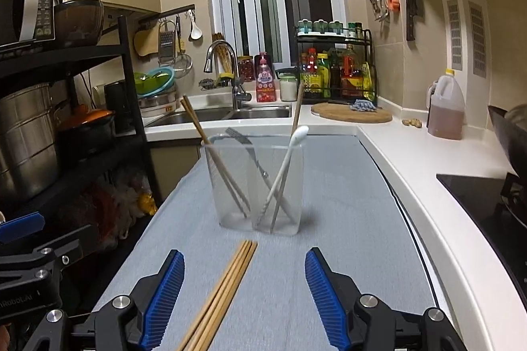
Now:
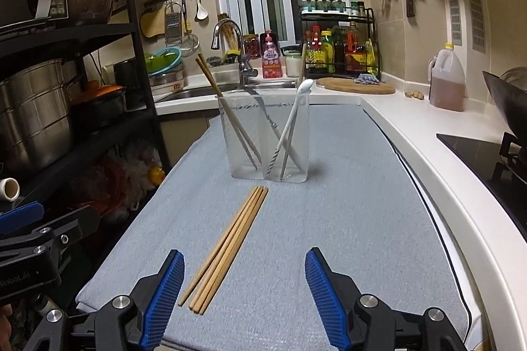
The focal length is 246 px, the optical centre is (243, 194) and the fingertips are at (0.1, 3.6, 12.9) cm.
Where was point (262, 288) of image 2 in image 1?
out of view
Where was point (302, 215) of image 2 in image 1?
[292, 277]
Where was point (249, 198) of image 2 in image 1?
[237, 255]
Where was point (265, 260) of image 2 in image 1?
[251, 329]
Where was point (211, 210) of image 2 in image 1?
[197, 266]
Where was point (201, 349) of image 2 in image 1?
out of view
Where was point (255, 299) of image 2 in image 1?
out of view
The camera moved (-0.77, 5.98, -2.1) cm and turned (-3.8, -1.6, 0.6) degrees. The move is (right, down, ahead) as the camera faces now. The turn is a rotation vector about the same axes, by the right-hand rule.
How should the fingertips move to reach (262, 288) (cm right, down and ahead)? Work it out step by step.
In image 1: out of view, so can't triangulate
Depth by eye ≈ 24.9 cm
Right of the camera ≈ 2.0 cm
Down from the camera ≈ 10.0 cm
Offset = (right, down, depth) - fingertips = (2.0, 10.0, 24.9) - (0.1, 3.6, 12.9) = (1.9, 6.4, 12.0) cm
Between the fingers? no
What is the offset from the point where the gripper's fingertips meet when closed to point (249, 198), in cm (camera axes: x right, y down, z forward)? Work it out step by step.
In image 1: (237, 255)
Lens distortion: small
Without the rotation = (237, 255) rotated by (3.8, 1.6, -0.6) degrees = (244, 238)
Disparity in y = 238 - 198 = 40 px
Pixels from centre = 238 - 194 = 44 px
Depth = (focal length × move down - pixels from centre × move ahead) / disparity = (246 × 5.98 - 44 × (-2.1)) / 40 = (1471.08 - (-92.4)) / 40 = 1563.48 / 40 = 39.1 cm
Right of the camera = (x - centre x) × depth / focal length = (249 - 243) × 39.1 / 246 = 1.0 cm
Down from the camera = (y - centre y) × depth / focal length = (198 - 194) × 39.1 / 246 = 0.6 cm
Offset = (right, down, depth) - fingertips = (1.0, 0.6, 39.1) - (0.1, 3.6, 12.9) = (0.9, -3.0, 26.2) cm
Between the fingers? no
